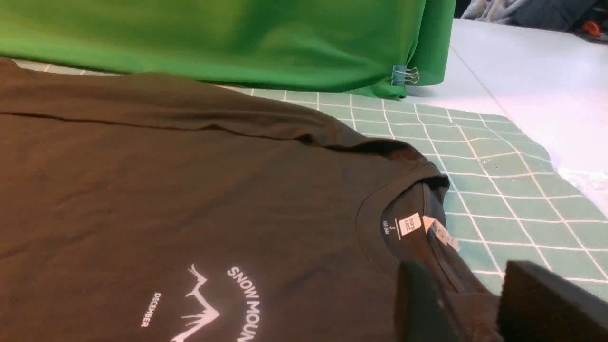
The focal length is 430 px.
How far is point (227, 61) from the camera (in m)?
0.66
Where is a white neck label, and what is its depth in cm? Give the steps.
Pixel: (409, 224)
Edge pixels: (398, 229), (420, 219)
Size in pixels = √((420 − 398)² + (229 − 219)²) = 24 px
Real size ≈ 2.4 cm
Distance = focal length × real size / size in pixels = 430 × 2.4 / 24 = 43.0 cm
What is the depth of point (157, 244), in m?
0.36
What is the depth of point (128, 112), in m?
0.53
